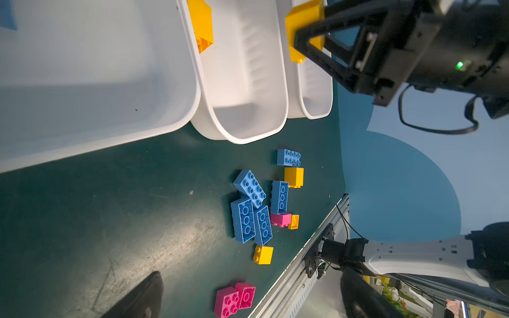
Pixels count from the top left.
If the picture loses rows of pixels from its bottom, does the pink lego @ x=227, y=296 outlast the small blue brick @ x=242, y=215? no
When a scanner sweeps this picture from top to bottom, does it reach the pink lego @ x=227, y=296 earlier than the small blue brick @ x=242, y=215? no
